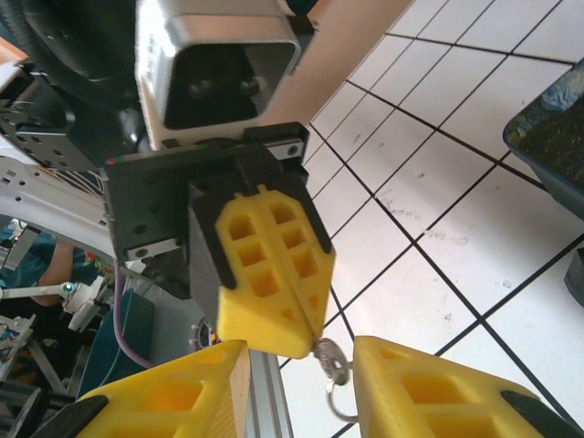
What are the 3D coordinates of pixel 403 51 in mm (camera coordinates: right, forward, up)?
(169, 540, 258)

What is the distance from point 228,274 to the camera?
127 millimetres

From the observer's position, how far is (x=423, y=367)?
7.1 cm

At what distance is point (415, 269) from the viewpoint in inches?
12.68

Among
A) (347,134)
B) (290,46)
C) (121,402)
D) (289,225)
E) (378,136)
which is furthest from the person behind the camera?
(347,134)

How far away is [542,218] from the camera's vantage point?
0.848ft

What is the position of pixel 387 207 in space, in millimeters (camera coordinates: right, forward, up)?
(104, 393, 17)

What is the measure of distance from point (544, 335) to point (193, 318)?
0.52m

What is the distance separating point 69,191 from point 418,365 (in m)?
0.46

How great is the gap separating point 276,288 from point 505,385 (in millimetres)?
82

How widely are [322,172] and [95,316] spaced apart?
1150mm

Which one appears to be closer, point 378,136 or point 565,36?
point 565,36

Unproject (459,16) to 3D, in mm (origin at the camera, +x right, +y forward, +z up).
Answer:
(223, 474, 274)

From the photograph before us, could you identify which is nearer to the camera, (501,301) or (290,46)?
(290,46)

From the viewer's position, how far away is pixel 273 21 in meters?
0.11

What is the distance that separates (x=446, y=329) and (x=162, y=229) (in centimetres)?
22.0

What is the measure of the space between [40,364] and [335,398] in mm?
3658

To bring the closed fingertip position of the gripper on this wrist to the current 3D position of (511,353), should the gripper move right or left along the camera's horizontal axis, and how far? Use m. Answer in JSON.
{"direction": "right", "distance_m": 0.140}

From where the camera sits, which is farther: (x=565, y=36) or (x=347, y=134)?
(x=347, y=134)

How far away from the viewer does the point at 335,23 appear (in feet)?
2.14

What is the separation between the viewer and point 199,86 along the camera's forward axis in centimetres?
11.2

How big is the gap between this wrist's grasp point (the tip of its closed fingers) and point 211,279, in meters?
0.05

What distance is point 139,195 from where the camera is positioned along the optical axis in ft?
0.47

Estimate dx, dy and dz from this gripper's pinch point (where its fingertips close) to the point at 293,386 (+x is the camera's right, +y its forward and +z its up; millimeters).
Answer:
(0, 271, -132)

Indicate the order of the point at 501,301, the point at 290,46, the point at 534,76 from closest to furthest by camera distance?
the point at 290,46 → the point at 501,301 → the point at 534,76

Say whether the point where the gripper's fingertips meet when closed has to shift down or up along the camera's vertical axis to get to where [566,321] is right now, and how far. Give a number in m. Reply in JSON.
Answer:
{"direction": "down", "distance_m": 0.026}

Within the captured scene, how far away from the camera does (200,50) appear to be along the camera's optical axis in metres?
0.10
